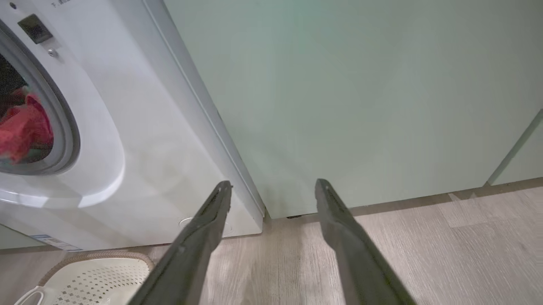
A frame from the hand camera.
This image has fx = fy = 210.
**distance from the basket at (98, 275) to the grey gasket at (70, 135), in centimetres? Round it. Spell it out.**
thirty-five centimetres

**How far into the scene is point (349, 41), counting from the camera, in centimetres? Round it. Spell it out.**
eighteen centimetres

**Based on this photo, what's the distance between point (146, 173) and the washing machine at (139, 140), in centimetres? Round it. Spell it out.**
seven centimetres

